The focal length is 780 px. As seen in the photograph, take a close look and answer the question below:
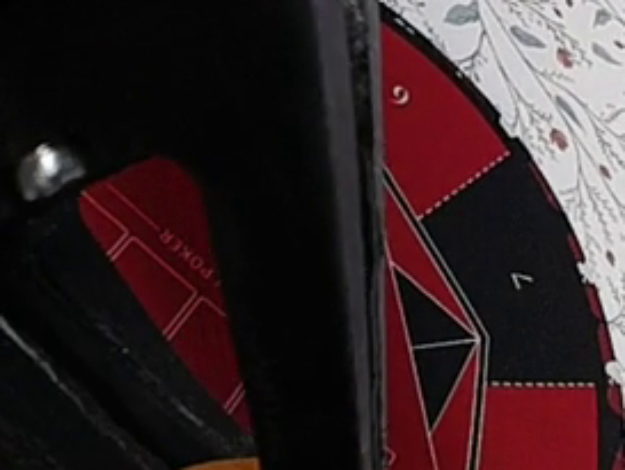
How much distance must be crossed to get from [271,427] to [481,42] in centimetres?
43.4

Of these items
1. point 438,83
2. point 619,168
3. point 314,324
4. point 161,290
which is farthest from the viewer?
point 619,168

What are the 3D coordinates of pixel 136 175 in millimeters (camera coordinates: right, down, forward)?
(-74, -25, 320)

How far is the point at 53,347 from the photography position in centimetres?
8.6

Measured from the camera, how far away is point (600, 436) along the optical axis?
1.284 ft

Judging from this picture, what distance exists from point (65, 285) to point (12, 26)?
47 mm

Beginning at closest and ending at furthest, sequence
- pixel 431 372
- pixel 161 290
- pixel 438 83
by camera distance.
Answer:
pixel 161 290 → pixel 431 372 → pixel 438 83

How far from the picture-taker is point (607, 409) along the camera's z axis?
40.1cm

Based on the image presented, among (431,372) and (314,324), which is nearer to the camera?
(314,324)

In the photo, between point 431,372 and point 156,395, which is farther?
point 431,372

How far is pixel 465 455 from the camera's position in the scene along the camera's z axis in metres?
0.35

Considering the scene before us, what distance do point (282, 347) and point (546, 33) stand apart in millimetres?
491

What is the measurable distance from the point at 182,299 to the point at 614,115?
0.34 metres

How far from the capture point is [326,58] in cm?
5.3

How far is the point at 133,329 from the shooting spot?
98 mm

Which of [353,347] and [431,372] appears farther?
[431,372]

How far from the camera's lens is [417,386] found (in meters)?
0.35

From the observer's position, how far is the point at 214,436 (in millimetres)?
95

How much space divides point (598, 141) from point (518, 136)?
7.8cm

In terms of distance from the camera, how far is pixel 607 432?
395 millimetres

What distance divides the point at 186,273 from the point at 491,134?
20.7 cm

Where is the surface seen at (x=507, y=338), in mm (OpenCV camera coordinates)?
(98, 53, 385)

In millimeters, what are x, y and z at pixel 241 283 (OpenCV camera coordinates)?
(-6, 4, 62)
